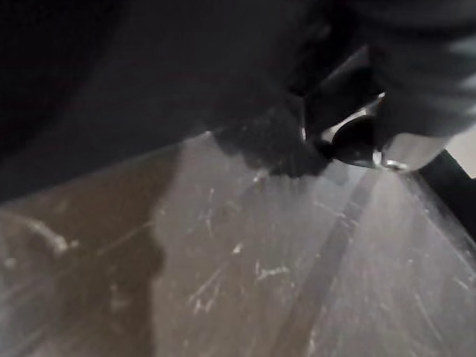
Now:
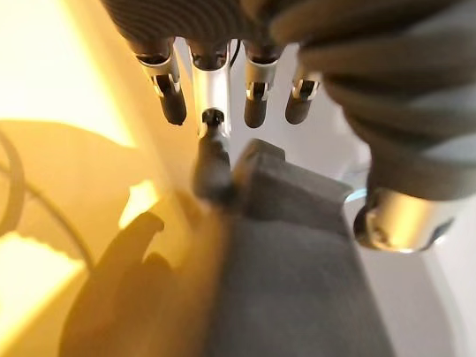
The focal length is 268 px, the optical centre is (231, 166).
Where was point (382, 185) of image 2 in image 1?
on the gripper
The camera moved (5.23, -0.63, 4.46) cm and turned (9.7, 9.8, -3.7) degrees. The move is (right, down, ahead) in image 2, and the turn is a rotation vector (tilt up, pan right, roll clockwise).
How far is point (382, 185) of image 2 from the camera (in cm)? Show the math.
Same point in image 1: it moves with the camera, so can't triangulate
Depth ≈ 7.3 cm
